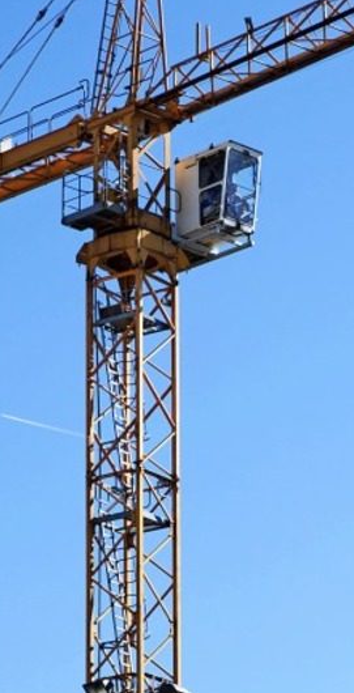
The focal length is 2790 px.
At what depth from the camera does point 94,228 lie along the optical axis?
62040 millimetres

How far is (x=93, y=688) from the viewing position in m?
59.0

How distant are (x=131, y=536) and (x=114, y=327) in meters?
4.79

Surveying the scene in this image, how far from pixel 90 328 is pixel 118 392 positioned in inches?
60.7

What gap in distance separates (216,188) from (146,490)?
22.3ft

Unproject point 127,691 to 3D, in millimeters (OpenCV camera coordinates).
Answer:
(-1048, 7297, 58974)

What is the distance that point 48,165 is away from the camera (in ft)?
206

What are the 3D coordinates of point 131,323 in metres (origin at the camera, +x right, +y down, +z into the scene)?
(-1.01, -0.50, 61.77)

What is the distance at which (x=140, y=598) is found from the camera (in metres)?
59.9

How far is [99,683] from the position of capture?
59059mm

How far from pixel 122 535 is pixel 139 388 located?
331 centimetres

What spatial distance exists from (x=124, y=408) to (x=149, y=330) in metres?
1.89

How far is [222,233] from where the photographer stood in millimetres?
61930

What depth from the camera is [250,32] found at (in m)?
61.6

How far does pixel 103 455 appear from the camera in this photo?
61501 millimetres

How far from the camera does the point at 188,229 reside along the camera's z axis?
2442 inches

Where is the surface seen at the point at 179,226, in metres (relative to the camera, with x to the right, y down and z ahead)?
(0.06, -2.65, 62.22)

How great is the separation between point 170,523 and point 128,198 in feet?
23.7
